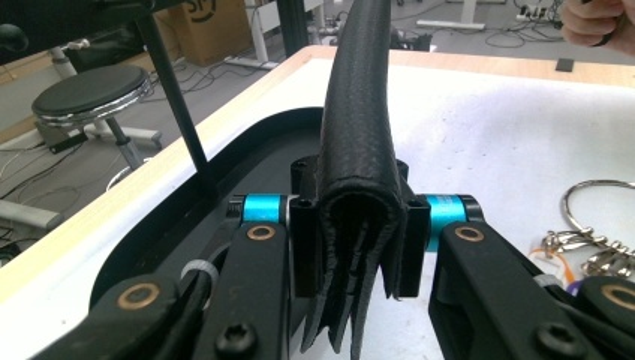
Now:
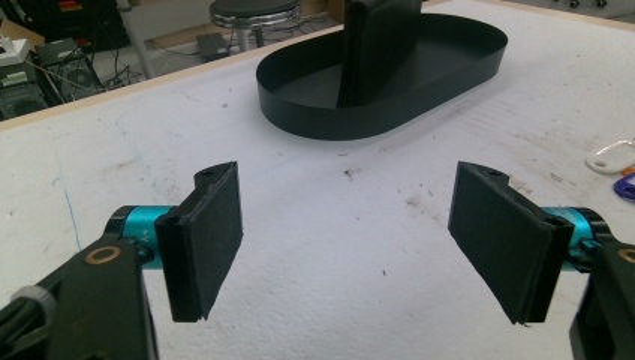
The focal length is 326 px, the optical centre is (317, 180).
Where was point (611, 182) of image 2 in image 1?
hidden
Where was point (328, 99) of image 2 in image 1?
hidden
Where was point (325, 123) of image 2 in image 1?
out of view
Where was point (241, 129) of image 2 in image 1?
out of view
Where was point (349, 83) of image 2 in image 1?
hidden
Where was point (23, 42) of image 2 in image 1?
out of view
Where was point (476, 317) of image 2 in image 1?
out of view
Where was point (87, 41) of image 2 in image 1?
out of view
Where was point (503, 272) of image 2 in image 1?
on the gripper
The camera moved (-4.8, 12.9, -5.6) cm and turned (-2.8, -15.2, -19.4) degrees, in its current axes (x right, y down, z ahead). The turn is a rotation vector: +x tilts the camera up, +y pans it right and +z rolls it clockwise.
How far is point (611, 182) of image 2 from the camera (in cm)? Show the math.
Same point in image 1: hidden, so can't triangulate
Depth ≈ 22.2 cm
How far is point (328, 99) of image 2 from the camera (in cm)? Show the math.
Same point in image 1: hidden, so can't triangulate
Depth ≈ 32.1 cm
